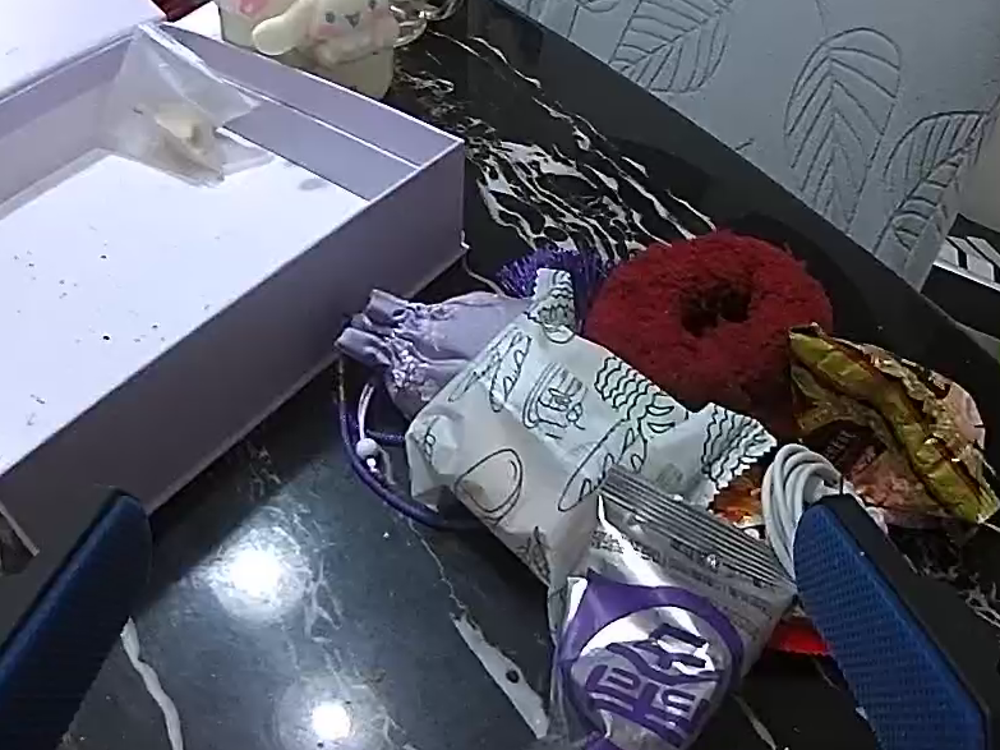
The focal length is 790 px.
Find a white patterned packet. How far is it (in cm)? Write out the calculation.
Position in the image: (528, 431)
Edge pixels: (507, 546), (640, 374)
Span in the image = sqrt((640 - 507)^2 + (546 - 374)^2) = 217 px
Real span ≈ 6.6 cm
Distance from the camera = focal length * real span / span in the image = 790 * 6.6 / 217 = 24.0 cm
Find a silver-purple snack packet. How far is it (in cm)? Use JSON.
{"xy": [669, 604], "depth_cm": 18.2}
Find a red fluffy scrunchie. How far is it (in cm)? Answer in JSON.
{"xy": [705, 309], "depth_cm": 27.1}
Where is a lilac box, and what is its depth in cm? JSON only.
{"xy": [95, 321], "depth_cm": 30.9}
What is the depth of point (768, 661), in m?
0.209
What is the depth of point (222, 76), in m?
0.399
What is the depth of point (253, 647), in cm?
21.3
